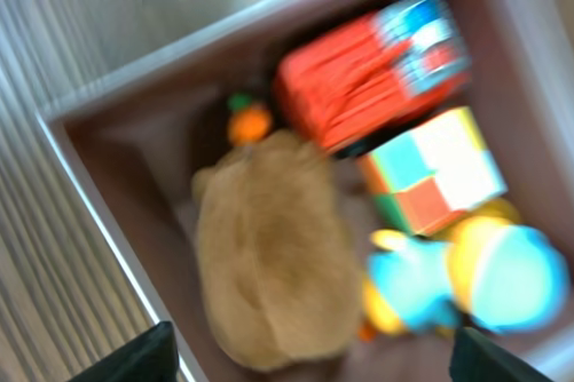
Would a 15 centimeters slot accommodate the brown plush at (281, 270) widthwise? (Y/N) Y
